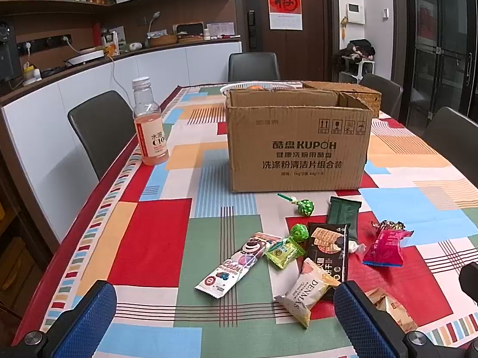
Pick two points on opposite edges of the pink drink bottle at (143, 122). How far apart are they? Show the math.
Physical size ≈ 5.9 cm
Edge pixels: (134, 124), (162, 119)
Apparent size = √((162 − 134)² + (124 − 119)²) = 28 px
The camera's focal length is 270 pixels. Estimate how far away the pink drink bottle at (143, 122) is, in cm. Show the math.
Distance = focal length × physical size ÷ apparent size = 270 × 5.9 ÷ 28 = 56.9 cm
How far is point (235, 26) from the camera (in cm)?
198.5
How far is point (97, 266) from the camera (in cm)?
33.5
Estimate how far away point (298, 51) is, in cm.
228.1
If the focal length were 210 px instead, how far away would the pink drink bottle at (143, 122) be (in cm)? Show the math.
Distance = focal length × physical size ÷ apparent size = 210 × 5.9 ÷ 28 = 44.2 cm
